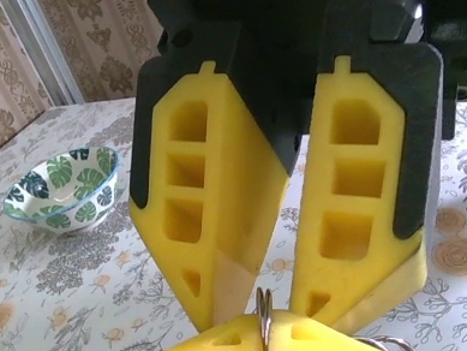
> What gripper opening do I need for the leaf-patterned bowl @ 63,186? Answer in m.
0.116 meters
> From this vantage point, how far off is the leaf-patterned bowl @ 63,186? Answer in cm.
52.8 centimeters
